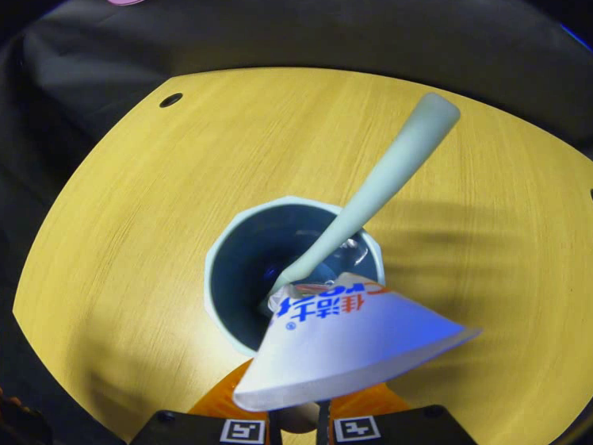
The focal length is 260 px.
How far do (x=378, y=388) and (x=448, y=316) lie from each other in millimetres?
143

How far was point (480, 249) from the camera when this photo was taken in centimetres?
21.0

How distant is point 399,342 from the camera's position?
2.60 inches

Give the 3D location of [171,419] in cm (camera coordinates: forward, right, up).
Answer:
(5.5, -4.5, -7.8)

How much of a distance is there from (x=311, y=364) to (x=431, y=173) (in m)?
0.27

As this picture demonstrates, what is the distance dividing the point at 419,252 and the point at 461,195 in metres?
0.10

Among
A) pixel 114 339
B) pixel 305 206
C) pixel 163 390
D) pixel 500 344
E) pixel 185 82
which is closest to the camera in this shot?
pixel 305 206

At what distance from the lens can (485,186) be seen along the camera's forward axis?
243 millimetres

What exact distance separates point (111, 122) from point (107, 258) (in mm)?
531

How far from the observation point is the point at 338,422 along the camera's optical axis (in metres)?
0.06

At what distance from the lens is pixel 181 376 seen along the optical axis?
19.0cm

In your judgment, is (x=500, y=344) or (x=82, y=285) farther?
(x=82, y=285)

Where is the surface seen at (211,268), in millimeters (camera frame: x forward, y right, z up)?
(112, -40, -24)

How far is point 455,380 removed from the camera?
152 millimetres

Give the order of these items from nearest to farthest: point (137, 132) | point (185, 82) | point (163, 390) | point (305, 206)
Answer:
1. point (305, 206)
2. point (163, 390)
3. point (137, 132)
4. point (185, 82)

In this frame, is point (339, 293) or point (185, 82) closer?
point (339, 293)

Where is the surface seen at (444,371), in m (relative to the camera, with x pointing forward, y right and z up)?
(0.160, 0.133, -0.147)

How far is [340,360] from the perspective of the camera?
0.219 ft

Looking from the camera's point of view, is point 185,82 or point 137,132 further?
point 185,82

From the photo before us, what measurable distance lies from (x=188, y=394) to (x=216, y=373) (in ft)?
0.16

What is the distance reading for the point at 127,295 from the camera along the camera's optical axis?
24.2 cm

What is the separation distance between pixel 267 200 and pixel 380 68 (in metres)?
0.36

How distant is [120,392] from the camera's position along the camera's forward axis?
0.18 metres
